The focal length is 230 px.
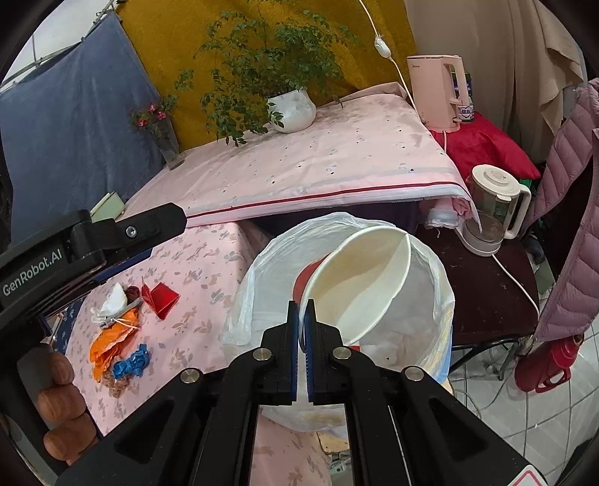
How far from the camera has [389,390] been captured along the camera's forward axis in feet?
0.211

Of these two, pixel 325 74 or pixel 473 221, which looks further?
pixel 325 74

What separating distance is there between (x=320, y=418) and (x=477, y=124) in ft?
2.778

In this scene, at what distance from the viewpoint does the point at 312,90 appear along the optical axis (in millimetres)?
733

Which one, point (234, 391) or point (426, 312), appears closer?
point (234, 391)

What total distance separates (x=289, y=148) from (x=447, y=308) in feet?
1.747

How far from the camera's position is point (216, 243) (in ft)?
1.371

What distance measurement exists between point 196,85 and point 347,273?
1156 mm

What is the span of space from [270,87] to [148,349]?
2.679ft

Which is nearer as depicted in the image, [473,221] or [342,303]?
[342,303]

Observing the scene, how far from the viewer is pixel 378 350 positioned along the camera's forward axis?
0.380 metres

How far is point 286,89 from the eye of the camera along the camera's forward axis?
64.6cm

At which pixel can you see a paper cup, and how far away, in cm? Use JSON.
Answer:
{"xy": [359, 283], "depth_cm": 16.0}

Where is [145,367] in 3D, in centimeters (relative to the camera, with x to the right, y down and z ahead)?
(-23.3, 17.4, 25.9)

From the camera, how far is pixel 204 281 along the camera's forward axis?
0.347m

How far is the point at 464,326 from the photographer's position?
39.7 centimetres

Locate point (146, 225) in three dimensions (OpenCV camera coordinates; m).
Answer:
(-0.071, -0.012, 0.090)

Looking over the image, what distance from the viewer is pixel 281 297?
1.099 ft
